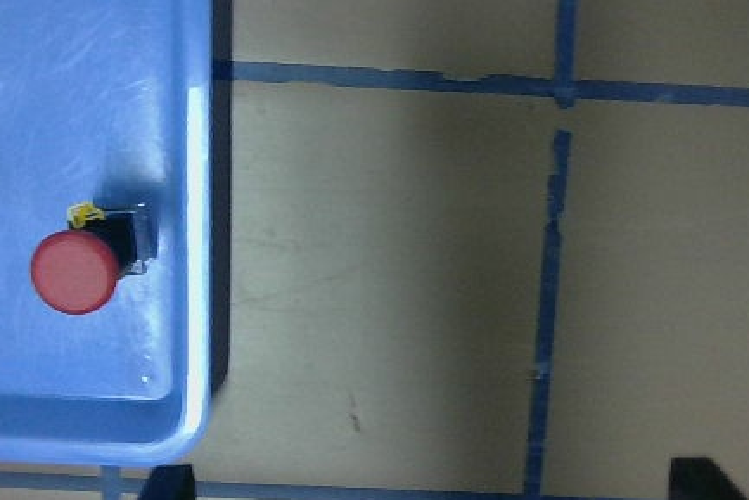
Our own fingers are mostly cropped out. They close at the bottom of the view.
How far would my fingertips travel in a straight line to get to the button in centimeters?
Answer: ~24.2 cm
